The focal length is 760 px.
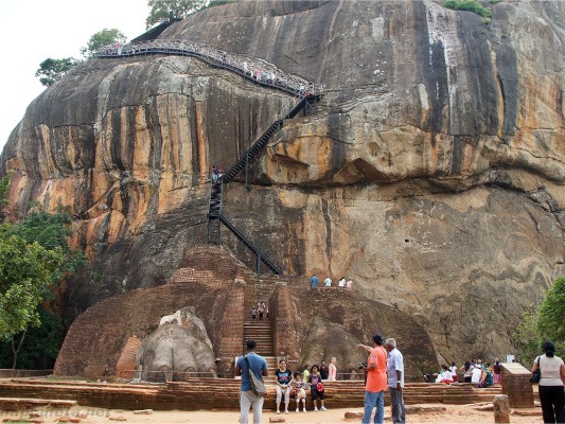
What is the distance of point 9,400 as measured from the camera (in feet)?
52.4

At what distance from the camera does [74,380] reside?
23094 millimetres

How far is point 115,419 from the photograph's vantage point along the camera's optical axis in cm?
1450

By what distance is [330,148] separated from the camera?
32872 millimetres

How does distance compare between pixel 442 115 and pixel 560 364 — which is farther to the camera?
pixel 442 115

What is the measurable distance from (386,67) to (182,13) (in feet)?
58.6

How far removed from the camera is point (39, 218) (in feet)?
112

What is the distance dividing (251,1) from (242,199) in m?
13.4

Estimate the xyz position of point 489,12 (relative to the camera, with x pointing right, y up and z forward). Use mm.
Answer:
(9854, 9526, 36283)

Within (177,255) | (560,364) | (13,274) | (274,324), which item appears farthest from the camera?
(177,255)

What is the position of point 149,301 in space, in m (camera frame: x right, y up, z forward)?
(-4.49, -3.03, 25.62)

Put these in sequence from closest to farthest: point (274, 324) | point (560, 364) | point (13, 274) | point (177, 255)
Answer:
point (560, 364) < point (13, 274) < point (274, 324) < point (177, 255)

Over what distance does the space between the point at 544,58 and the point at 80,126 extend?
22.1m

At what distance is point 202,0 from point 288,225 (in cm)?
2044

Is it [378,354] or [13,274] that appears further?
[13,274]

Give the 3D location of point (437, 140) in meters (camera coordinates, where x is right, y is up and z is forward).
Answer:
(6.78, 3.13, 33.31)

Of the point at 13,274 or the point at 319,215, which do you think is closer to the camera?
the point at 13,274

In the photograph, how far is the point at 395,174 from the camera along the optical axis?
33440 millimetres

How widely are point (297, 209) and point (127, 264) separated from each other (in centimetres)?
775

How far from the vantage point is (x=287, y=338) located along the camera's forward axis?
2364 cm

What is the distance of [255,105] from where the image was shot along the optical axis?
34737 millimetres

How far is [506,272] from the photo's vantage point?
3309 centimetres

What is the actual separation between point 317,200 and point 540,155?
34.9 ft
